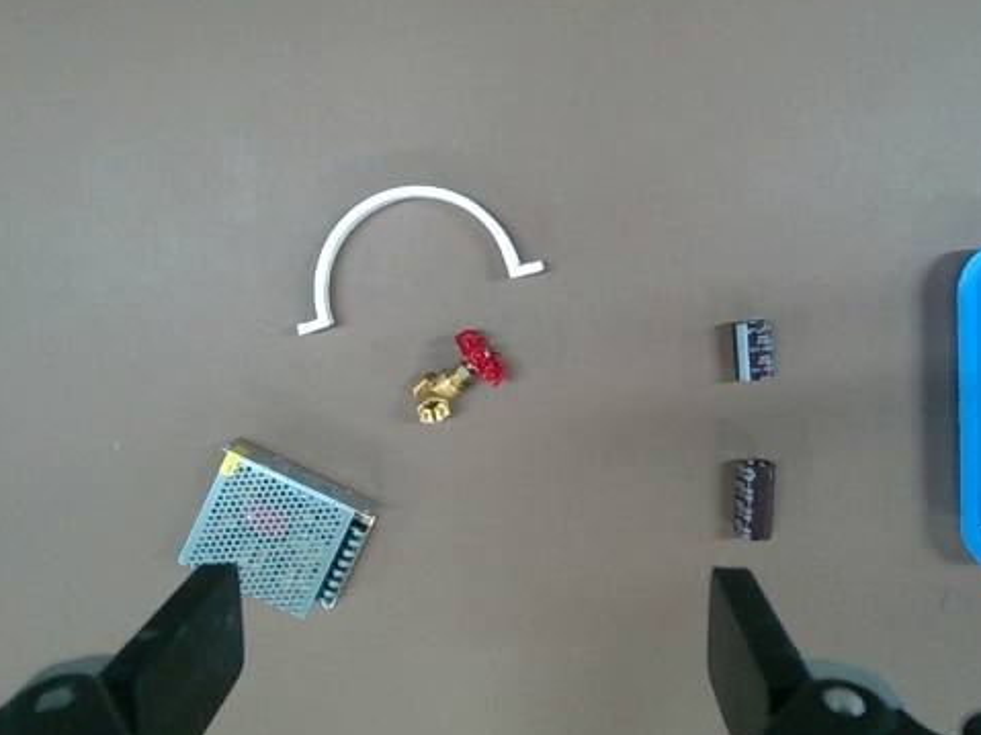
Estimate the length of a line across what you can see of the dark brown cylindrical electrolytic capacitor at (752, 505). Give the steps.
Actual size ≈ 6.5 cm
Edge pixels: (752, 459), (752, 539)
Size in the image = 539 - 459 = 80 px
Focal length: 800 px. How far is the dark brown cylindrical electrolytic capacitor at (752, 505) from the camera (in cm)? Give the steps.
Depth = focal length · actual size / size in the image = 800 · 6.5 / 80 = 65.0 cm
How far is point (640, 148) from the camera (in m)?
0.645
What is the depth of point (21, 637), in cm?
65.6
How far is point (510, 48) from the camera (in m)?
0.637
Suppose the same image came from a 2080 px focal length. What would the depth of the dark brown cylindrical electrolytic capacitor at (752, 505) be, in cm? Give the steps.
Depth = focal length · actual size / size in the image = 2080 · 6.5 / 80 = 169.0 cm
